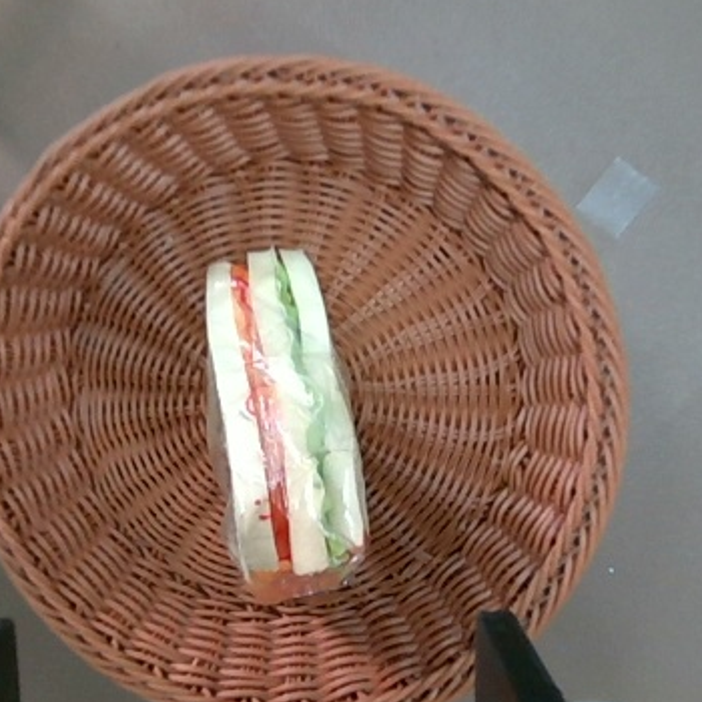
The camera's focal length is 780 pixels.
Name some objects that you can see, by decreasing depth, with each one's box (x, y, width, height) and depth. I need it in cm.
1. clear tape piece: [578, 156, 82, 83]; 36.1 cm
2. wrapped sandwich: [207, 249, 160, 355]; 28.3 cm

